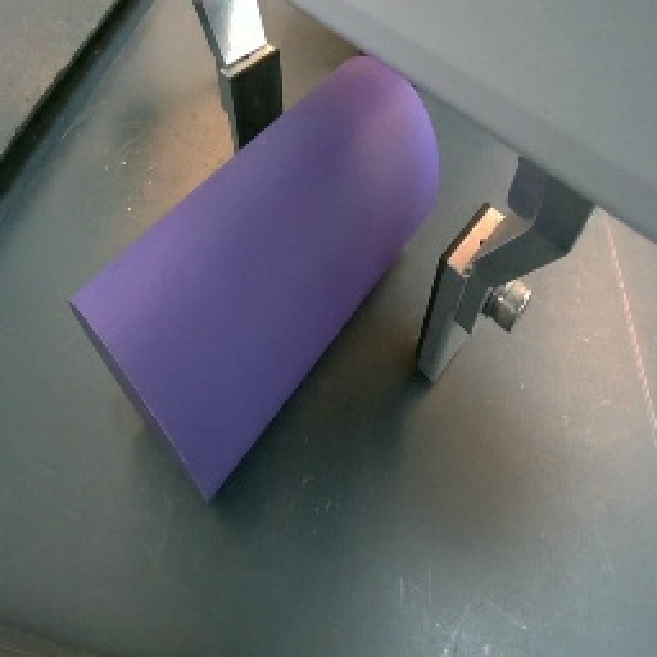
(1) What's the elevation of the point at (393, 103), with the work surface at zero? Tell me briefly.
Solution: It's 34 mm up.
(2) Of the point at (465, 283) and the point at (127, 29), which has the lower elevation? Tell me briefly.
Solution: The point at (127, 29) is lower.
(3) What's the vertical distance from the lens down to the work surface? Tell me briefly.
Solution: It's 114 mm up.
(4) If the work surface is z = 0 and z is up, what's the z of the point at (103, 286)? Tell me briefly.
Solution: It's 33 mm up.
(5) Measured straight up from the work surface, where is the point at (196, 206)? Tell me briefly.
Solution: Its height is 33 mm.
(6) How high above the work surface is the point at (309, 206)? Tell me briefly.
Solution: Its height is 32 mm.
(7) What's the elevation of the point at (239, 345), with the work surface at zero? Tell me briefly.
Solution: Its height is 24 mm.
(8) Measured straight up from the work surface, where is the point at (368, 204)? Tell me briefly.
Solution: Its height is 25 mm.
